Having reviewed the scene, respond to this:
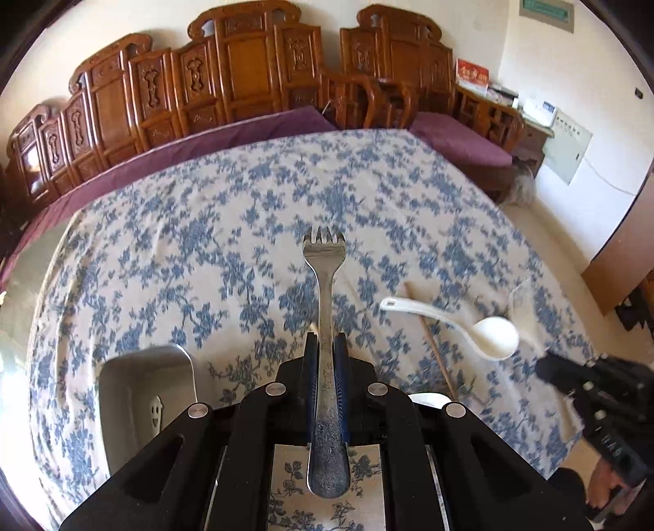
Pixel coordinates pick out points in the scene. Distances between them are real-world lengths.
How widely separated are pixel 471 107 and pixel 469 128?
0.530 feet

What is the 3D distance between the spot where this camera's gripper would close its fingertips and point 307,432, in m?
0.067

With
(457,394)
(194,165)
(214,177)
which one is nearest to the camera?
(457,394)

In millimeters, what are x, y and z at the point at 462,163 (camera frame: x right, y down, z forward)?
(514, -431, 779)

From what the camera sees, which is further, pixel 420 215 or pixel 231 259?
pixel 420 215

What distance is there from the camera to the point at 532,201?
1.247 meters

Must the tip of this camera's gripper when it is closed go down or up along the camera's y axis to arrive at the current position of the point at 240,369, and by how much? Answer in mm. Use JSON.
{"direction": "down", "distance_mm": 58}

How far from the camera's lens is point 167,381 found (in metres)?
0.213

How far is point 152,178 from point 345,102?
0.705 meters

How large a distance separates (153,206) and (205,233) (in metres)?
0.181

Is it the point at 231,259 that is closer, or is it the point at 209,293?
the point at 209,293

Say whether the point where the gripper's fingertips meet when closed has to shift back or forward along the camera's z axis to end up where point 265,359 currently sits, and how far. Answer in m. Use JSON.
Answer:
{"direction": "forward", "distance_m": 0.109}

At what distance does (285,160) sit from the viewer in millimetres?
473

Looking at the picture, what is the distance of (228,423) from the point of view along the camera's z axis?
6.8 cm

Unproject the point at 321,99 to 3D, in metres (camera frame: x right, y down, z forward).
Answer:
(-0.026, -0.851, 0.976)

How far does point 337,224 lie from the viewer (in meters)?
0.357

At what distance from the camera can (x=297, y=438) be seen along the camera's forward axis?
0.065 metres

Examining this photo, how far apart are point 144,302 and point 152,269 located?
2.19 inches

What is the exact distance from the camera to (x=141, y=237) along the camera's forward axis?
344mm

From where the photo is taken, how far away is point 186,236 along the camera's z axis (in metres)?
0.342

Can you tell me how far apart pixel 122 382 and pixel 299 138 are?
1.944 ft

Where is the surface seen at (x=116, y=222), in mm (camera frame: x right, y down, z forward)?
(-430, -113, 371)

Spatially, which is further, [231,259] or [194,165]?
[194,165]

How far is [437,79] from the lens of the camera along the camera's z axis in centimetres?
99.9

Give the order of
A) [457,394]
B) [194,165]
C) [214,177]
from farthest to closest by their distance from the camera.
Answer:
[194,165] > [214,177] > [457,394]

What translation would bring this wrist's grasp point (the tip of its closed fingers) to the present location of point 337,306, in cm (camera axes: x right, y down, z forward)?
(1.2, -0.3, 14.8)

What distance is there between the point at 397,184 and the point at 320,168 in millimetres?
149
